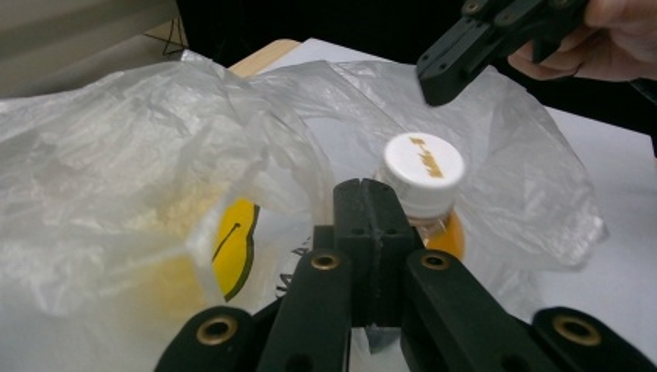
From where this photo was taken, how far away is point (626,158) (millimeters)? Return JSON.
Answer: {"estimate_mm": 390}
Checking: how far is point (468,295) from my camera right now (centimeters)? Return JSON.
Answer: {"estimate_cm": 6.1}
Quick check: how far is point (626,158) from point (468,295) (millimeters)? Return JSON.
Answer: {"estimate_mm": 464}
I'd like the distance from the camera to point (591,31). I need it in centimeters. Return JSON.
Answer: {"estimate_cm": 19.1}
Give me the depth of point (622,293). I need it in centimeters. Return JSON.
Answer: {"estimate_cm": 27.0}
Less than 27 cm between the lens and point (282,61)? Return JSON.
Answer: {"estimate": false}
